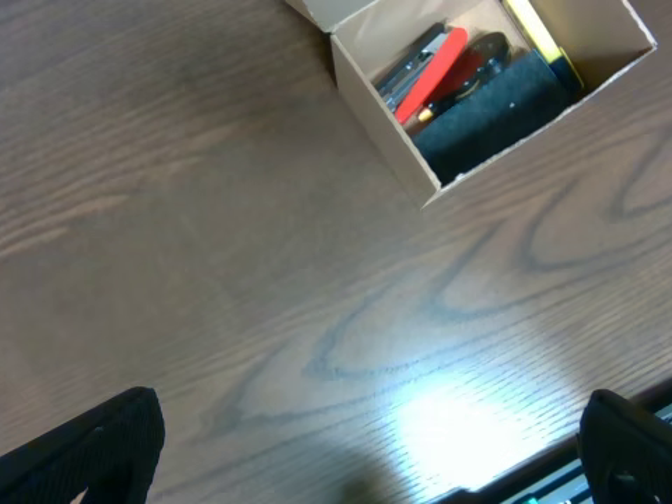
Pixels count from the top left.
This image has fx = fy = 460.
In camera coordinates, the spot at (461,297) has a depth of 40.2 centimeters.
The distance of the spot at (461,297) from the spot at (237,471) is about 25.0 centimeters.
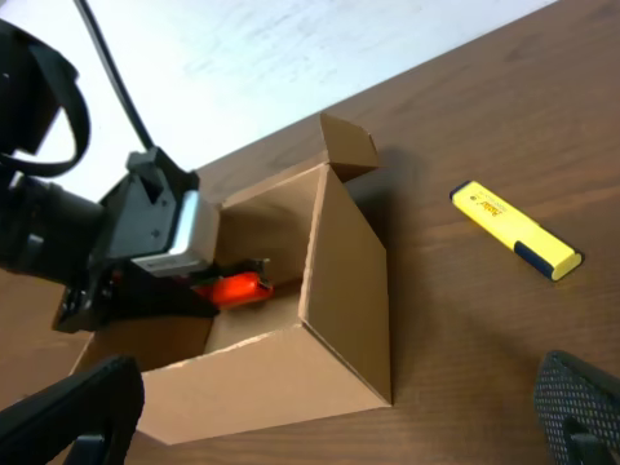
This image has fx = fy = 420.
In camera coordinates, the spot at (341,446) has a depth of 25.3 centimeters.
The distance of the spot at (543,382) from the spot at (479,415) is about 15.1 centimeters.
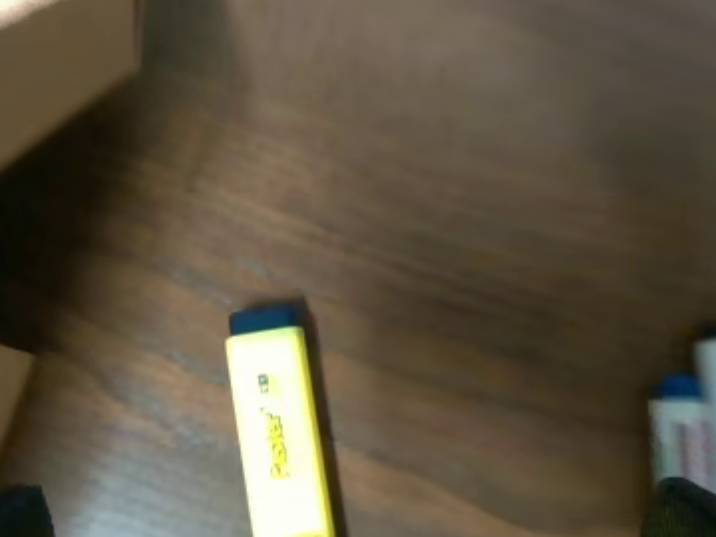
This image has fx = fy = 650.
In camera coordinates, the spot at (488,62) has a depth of 26.0 centimeters.
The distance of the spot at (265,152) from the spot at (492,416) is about 12.8 centimeters.
